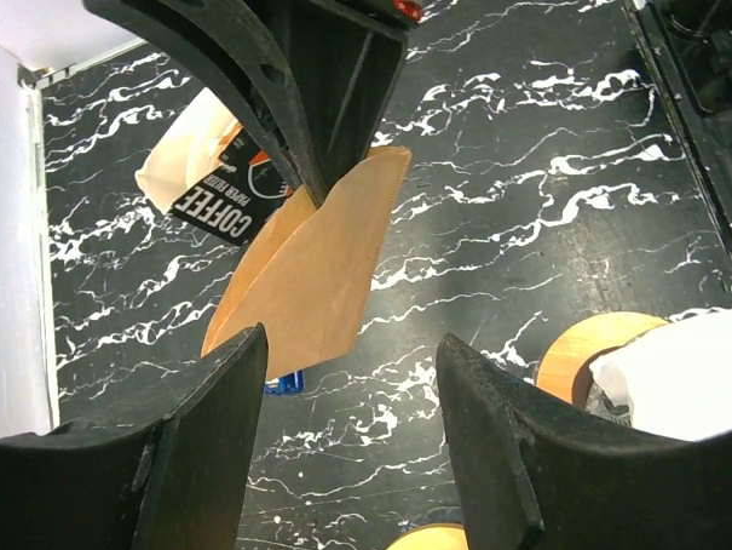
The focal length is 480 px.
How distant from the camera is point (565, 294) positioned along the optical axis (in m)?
0.427

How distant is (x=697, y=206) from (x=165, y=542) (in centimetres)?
47.9

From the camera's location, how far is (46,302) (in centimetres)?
57.5

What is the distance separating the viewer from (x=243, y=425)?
119mm

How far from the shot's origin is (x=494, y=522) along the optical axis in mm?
87

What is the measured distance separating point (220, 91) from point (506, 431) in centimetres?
14.7

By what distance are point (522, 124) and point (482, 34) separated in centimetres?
11.2

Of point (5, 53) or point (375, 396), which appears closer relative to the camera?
point (375, 396)

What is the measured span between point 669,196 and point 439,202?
0.662 feet

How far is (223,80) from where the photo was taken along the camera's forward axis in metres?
0.161

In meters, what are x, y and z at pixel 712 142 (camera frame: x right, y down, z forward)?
(0.305, -0.117, 0.423)

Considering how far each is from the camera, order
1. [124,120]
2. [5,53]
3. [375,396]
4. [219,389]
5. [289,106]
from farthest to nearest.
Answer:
1. [5,53]
2. [124,120]
3. [375,396]
4. [289,106]
5. [219,389]

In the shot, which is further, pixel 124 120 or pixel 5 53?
pixel 5 53

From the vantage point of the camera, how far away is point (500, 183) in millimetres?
462

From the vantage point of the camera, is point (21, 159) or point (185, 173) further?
point (21, 159)

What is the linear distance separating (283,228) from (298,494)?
1.159ft

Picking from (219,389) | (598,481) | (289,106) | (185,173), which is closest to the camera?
(598,481)

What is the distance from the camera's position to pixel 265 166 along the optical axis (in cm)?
45.3

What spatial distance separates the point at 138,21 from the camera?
138 mm

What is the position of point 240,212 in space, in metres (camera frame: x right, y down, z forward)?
(-0.127, -0.063, 0.476)

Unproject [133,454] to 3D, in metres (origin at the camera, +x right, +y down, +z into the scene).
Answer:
(-0.031, 0.024, 0.062)

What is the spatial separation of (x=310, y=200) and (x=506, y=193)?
12.29 inches

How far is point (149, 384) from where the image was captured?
1.691 ft
